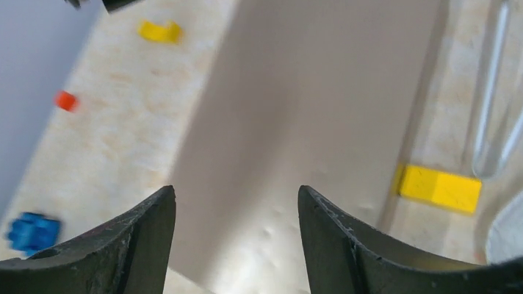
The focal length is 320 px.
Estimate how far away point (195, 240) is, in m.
0.28
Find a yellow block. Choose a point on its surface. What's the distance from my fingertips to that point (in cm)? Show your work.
Where the fingertips would meet: pixel (237, 193), depth ≈ 14.9 cm
Yellow block: pixel (447, 190), depth ≈ 23.4 cm
Forward = object depth - fingertip depth = 23.4 - 14.9 = 8.5 cm
Right of the fingertips ≈ 15.4 cm
Down from the fingertips ≈ 1.0 cm
Straight-line distance = sqrt(forward^2 + right^2 + down^2) = sqrt(8.5^2 + 15.4^2 + 1.0^2) = 17.6 cm
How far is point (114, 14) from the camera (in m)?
0.61
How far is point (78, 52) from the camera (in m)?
0.67
